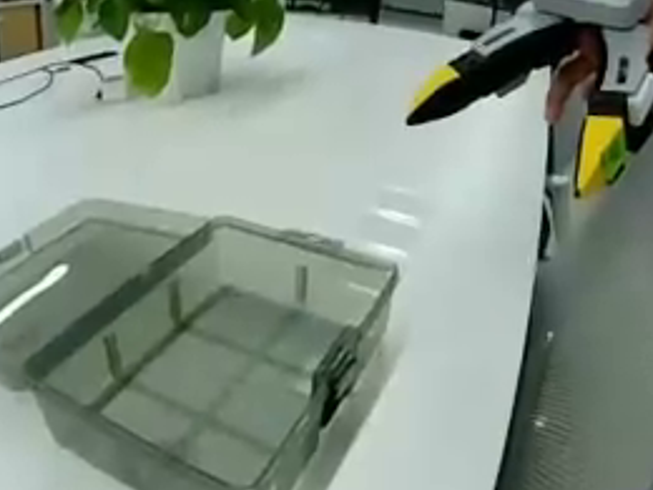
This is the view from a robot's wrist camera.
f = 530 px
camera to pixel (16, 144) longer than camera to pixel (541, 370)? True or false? true
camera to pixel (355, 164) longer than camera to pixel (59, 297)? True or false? true
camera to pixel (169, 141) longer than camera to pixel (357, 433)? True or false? true
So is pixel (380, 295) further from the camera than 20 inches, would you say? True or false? false
